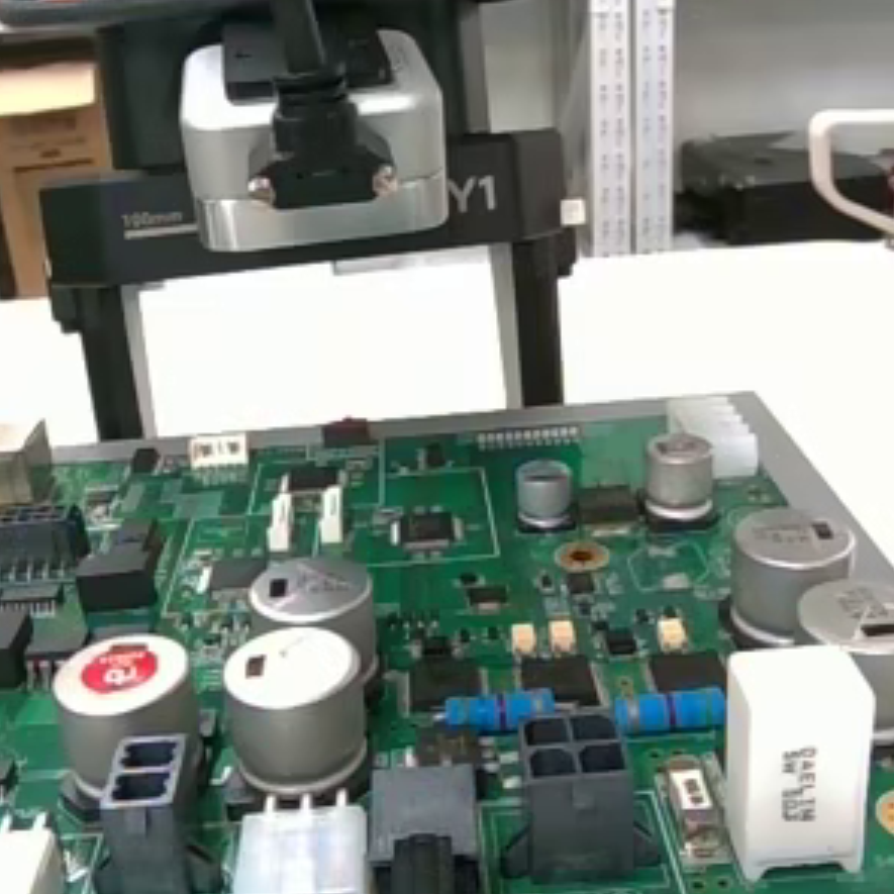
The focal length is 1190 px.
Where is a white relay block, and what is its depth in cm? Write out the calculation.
Location: (798, 743)
Edge pixels: (800, 650), (800, 865)
Apparent size = 865 - 650 = 215 px
Actual size ≈ 2.5 cm
Depth = focal length · actual size / apparent size = 1190 · 2.5 / 215 = 13.8 cm
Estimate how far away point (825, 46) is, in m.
2.589
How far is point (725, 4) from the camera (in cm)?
253.2
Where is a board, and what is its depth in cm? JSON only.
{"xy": [631, 580], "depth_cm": 20.0}
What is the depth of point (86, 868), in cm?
14.7
